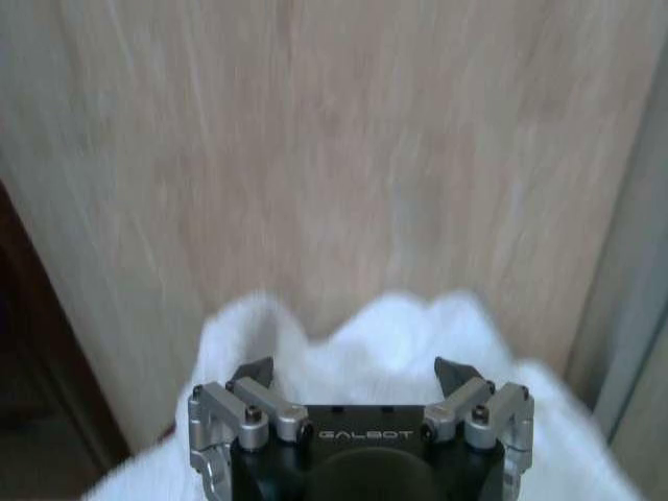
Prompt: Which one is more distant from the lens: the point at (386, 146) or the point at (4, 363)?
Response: The point at (4, 363).

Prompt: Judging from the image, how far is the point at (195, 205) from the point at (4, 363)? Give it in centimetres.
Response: ~46.2cm.

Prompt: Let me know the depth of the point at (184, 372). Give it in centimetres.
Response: ~34.8cm.

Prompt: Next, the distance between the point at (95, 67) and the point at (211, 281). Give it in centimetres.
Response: ~14.4cm.

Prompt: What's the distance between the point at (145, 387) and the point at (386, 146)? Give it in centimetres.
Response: ~31.3cm.

